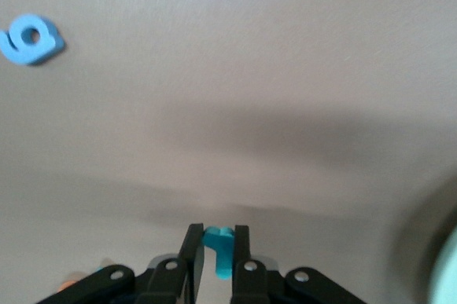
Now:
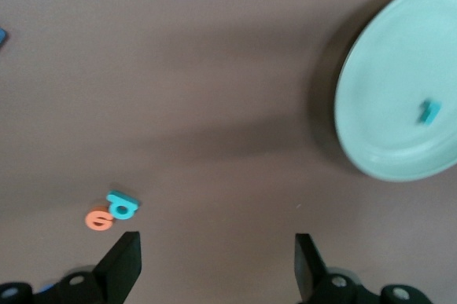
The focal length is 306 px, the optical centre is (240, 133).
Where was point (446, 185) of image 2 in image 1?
out of view
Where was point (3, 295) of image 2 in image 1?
on the gripper
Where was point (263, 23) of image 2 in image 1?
[371, 131]
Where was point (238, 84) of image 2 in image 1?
[311, 194]
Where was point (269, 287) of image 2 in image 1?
out of view
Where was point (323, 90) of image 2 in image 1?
[416, 238]
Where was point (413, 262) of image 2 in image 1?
out of view
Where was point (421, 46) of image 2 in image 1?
out of view
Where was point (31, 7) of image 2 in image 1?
[106, 26]
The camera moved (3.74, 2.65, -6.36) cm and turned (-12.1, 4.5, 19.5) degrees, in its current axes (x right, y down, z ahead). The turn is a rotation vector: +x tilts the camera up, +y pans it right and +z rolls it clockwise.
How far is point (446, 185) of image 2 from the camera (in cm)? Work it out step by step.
In image 1: out of view, so can't triangulate
Depth by eye ≈ 37.5 cm
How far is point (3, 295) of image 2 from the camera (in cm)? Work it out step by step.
In image 1: it moves with the camera, so can't triangulate
Depth by eye ≈ 9.8 cm
